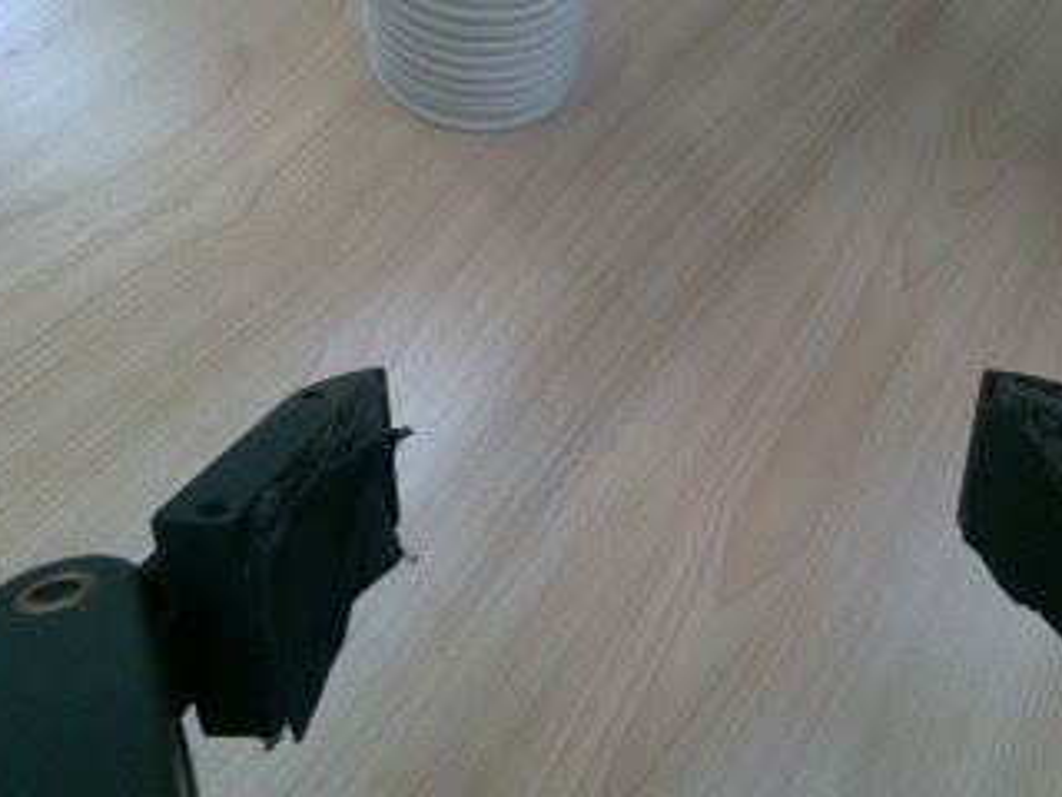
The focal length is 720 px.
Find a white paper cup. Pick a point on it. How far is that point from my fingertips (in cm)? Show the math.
Where the fingertips would meet: at (668, 446), depth ≈ 11.4 cm
White paper cup: at (472, 58), depth ≈ 21.1 cm
Forward = object depth - fingertip depth = 21.1 - 11.4 = 9.7 cm
Right of the fingertips ≈ -4.9 cm
Down from the fingertips ≈ -10.8 cm
Straight-line distance = sqrt(forward^2 + right^2 + down^2) = sqrt(9.7^2 + (-4.9)^2 + (-10.8)^2) = 15.3 cm
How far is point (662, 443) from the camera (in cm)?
20.6
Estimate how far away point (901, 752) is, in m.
0.185
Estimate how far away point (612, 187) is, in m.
0.238
